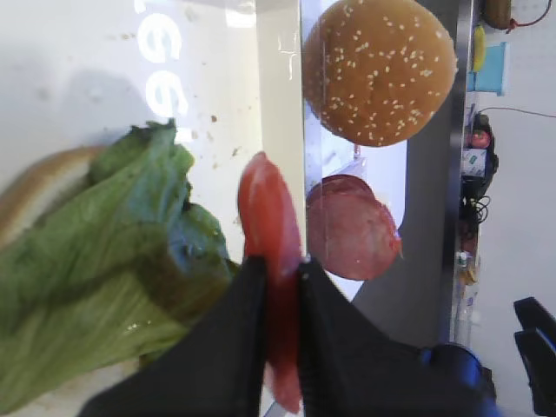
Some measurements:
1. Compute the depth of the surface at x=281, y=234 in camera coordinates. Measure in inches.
It's roughly 4 in from the lens.
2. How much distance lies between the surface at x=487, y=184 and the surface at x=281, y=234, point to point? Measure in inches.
That's roughly 60 in.
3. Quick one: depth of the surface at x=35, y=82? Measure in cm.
Estimated at 13 cm.
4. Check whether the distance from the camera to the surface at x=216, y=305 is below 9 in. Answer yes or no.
Yes
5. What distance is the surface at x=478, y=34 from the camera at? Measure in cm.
Depth: 127 cm.
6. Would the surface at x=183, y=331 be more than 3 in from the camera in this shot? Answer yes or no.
Yes
